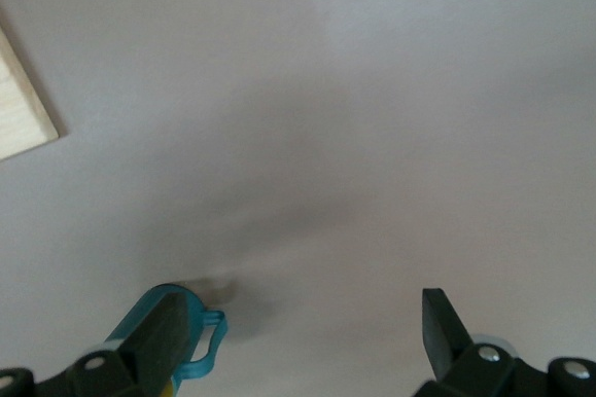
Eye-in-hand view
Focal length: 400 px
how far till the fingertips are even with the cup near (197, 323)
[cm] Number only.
23.0
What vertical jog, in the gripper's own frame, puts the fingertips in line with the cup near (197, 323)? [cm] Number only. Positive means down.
14.5
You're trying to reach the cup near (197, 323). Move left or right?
left
